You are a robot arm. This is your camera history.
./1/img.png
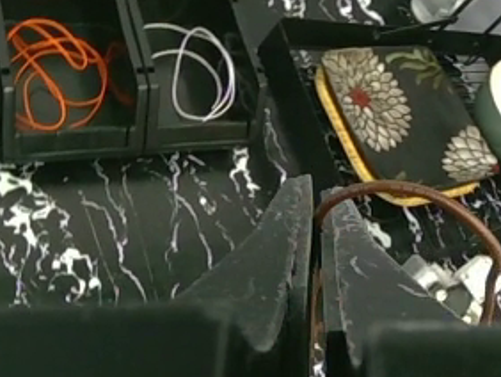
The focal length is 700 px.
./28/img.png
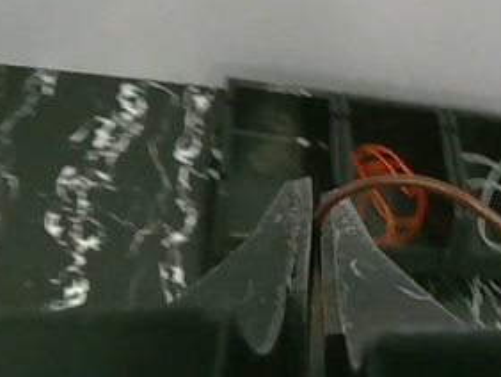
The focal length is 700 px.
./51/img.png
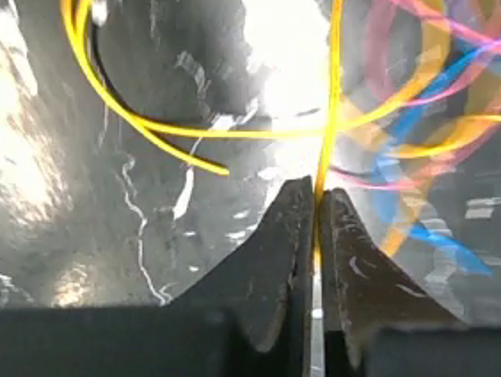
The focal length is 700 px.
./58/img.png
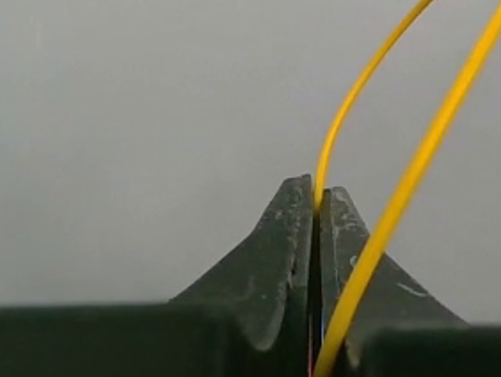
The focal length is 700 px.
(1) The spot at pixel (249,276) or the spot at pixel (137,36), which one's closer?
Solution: the spot at pixel (249,276)
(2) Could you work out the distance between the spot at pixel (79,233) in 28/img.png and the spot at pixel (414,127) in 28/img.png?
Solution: 36.7 cm
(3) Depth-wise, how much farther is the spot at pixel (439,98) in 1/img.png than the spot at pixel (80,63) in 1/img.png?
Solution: 13.5 cm
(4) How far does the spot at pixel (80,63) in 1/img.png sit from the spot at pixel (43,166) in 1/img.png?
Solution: 12.0 cm
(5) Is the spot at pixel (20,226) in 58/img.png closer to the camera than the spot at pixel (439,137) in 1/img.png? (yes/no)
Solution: yes
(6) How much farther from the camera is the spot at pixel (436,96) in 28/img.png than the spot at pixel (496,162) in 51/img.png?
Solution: 55.3 cm
